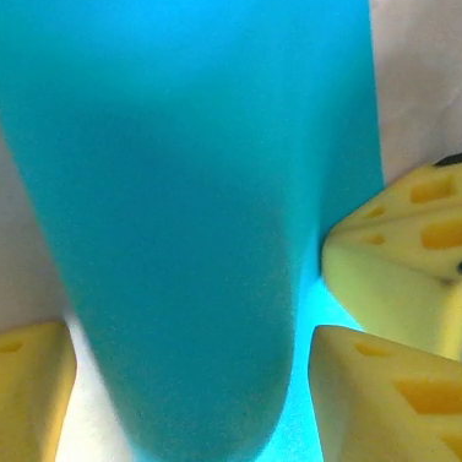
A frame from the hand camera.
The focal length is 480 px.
Question: What vertical correction in the tool frame aligns the tool tip with the teal paper sheet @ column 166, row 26 (millimetres)? Return JSON. Use signs: + is down.
Answer: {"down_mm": -58}

Question: what's the forward distance to the teal paper sheet from the fingertips along the gripper's pointing direction
I need it in millimetres. Return JSON.
Answer: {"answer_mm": 19}

Question: For alignment with the teal paper sheet, what lateral step should the arm take (millimetres)? Return JSON. Count left as positive.
Answer: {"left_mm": 4}

